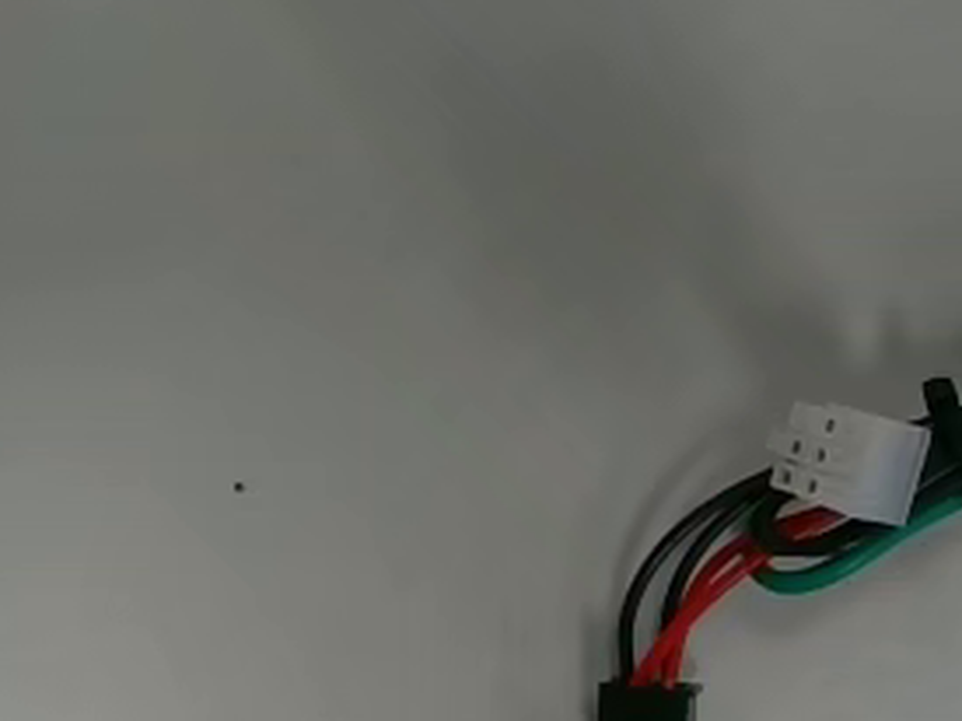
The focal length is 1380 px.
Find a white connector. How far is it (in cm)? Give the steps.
Position in the image: (841, 460)
Edge pixels: (769, 442), (918, 480)
Span in the image = √((918 - 769)² + (480 - 442)²) = 154 px
Physical span ≈ 2.2 cm
Depth = focal length · physical span / span in the image = 1380 · 2.2 / 154 = 19.7 cm
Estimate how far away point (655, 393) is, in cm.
21.9
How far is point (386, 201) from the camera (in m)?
0.224
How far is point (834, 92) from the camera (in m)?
0.222
